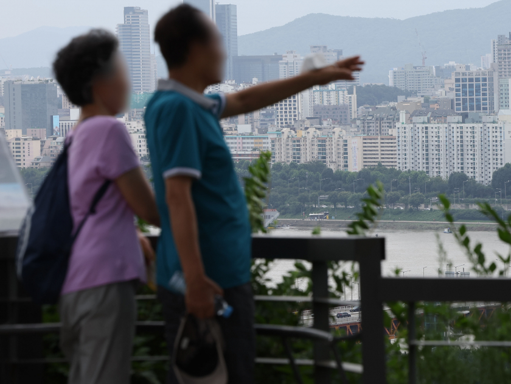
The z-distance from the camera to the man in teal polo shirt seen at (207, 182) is 10.3 feet.
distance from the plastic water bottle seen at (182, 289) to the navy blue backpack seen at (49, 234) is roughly 1.4 feet
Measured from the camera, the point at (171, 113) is 10.1 feet away.
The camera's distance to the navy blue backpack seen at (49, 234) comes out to 10.5 feet.
